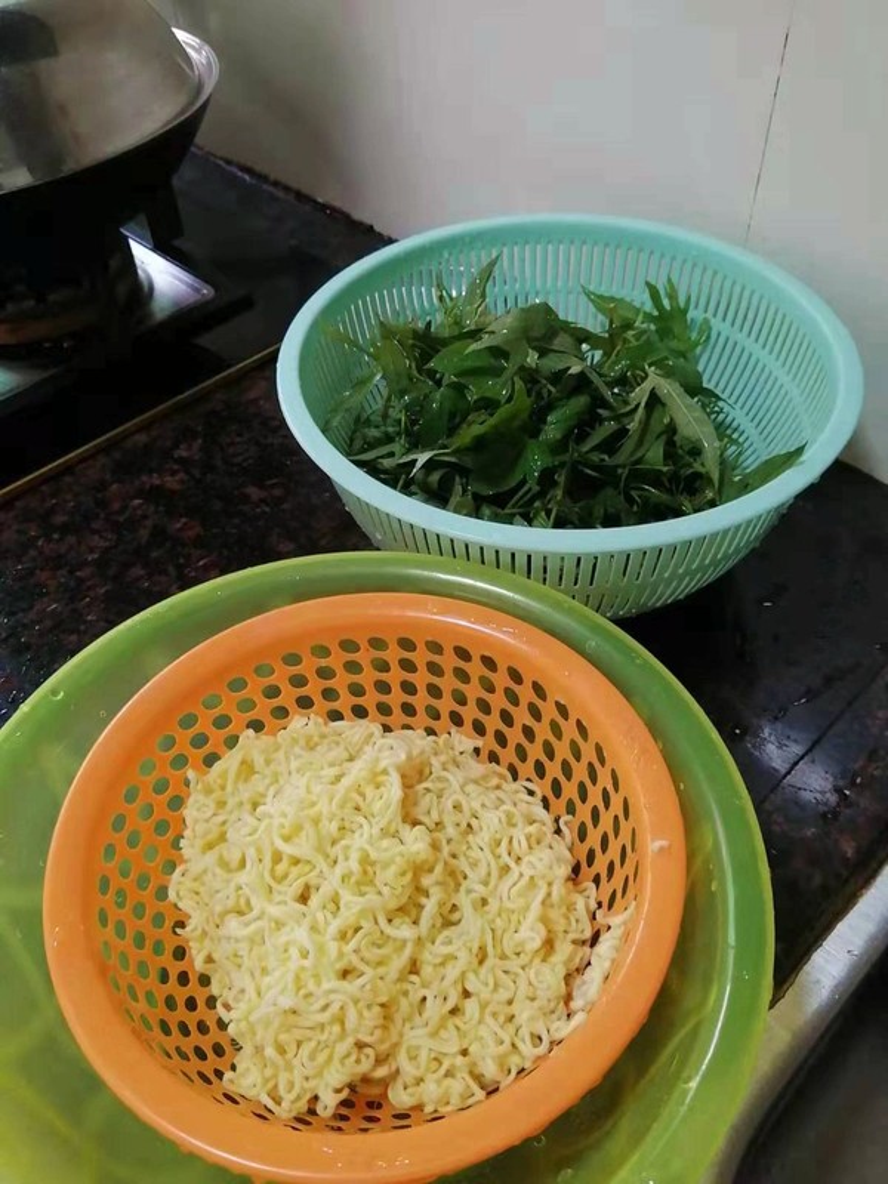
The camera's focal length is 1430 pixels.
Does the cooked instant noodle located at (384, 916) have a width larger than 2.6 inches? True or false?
true
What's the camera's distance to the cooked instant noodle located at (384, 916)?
53.0 centimetres
